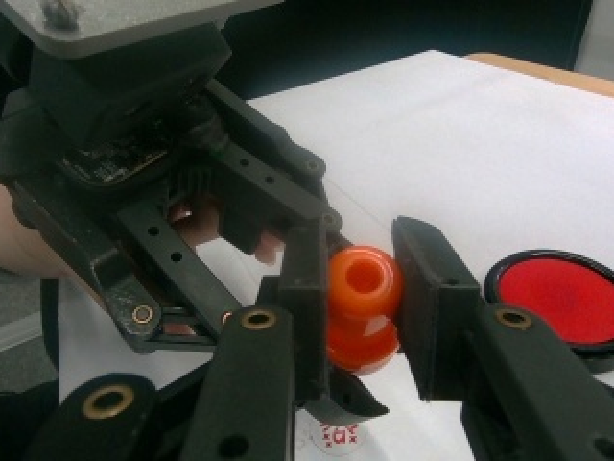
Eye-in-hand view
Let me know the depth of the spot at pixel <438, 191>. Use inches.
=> The depth is 11.8 inches.
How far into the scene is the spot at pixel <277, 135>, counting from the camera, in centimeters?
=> Approximately 15.3 centimeters.
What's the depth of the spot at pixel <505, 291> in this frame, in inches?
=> Close to 7.9 inches.
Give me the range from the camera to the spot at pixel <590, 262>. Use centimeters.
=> Roughly 20.5 centimeters.
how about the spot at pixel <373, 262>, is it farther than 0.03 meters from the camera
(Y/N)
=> Y
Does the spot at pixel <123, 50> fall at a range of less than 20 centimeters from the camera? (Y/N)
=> Y
